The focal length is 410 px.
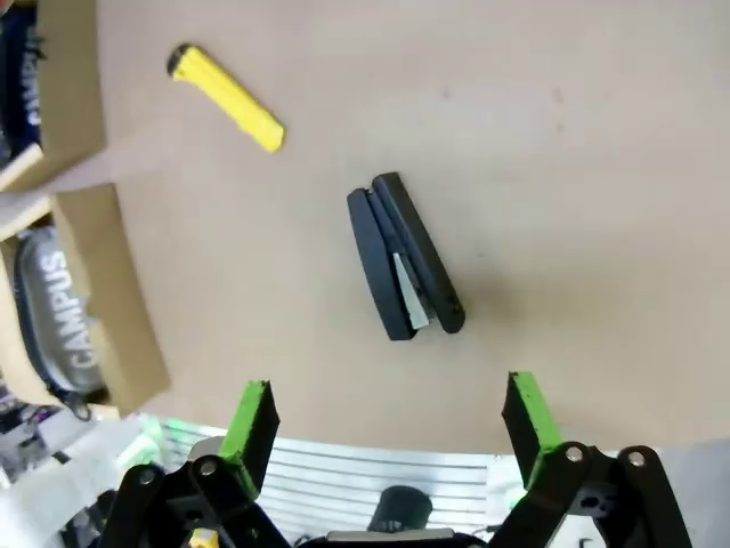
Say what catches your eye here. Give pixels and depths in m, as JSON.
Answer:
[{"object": "stapler", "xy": [402, 257], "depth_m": 0.288}, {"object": "grey pouch", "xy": [57, 321], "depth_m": 0.406}, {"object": "knife", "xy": [226, 99], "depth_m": 0.309}]

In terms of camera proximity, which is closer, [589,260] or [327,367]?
[589,260]

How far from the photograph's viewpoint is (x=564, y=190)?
0.259 meters

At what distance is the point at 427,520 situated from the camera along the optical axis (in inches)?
20.91

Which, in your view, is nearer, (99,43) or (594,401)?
(594,401)

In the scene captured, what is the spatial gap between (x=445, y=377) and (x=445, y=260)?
0.316 ft

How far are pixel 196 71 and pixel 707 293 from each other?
1.480 feet

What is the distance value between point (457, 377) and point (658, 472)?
24.8cm

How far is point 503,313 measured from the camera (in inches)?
11.70

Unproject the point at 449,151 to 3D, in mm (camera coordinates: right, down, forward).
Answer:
(59, -92, 277)

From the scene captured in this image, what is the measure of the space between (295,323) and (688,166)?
1.114 ft

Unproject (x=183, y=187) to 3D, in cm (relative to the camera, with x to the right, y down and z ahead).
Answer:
(-17.1, -8.9, 35.9)

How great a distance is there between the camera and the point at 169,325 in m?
0.415

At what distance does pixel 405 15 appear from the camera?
0.842 feet

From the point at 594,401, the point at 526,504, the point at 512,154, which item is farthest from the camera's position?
the point at 594,401

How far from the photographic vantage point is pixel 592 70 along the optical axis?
8.96 inches

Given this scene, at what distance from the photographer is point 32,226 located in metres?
0.376

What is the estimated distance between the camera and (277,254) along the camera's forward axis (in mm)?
345
